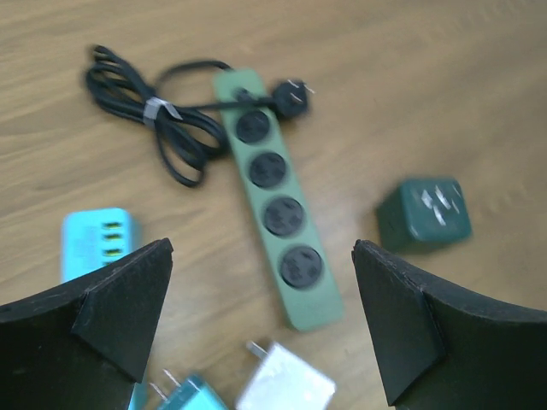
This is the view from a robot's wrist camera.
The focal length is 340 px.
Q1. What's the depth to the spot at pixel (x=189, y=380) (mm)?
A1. 246 mm from the camera.

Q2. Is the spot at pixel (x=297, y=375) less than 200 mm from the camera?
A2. no

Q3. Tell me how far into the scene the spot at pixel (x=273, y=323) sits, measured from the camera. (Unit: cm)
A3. Roughly 28.4 cm from the viewpoint.

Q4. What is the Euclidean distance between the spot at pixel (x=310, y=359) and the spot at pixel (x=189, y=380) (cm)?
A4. Best guess: 9.9 cm.

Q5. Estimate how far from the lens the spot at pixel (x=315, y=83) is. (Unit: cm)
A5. 36.6 cm, roughly.

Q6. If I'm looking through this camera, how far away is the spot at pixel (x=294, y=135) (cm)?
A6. 34.2 cm.

